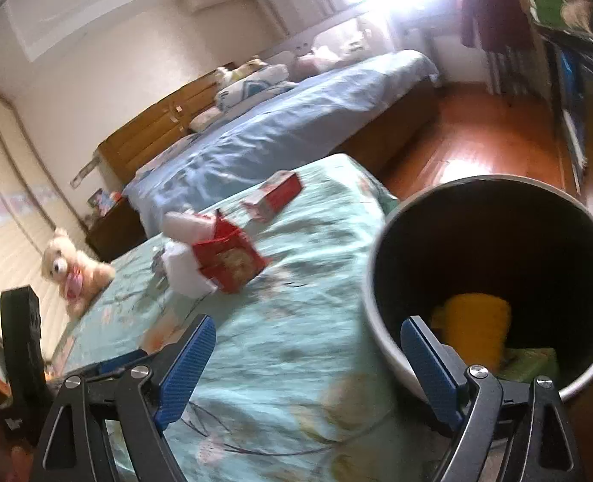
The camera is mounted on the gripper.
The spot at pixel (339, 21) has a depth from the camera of 146.9cm.
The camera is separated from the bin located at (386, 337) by 13.2cm.
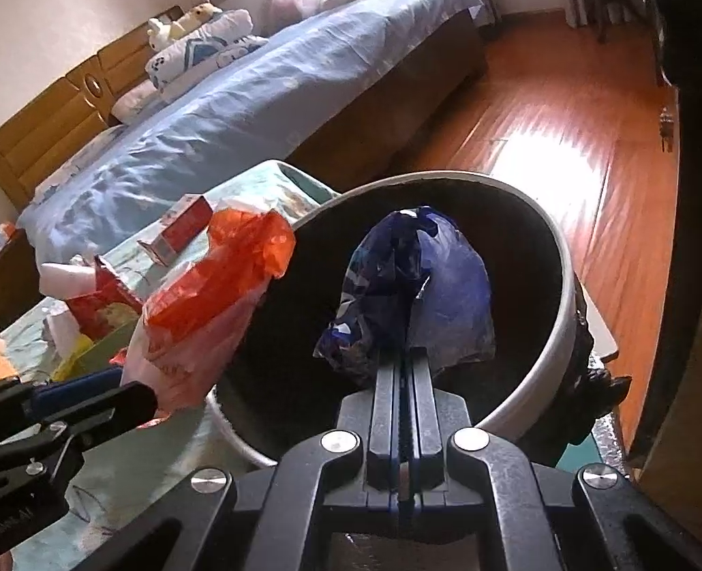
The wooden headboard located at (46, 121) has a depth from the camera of 199.0cm.
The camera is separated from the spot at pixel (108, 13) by 213.0cm.
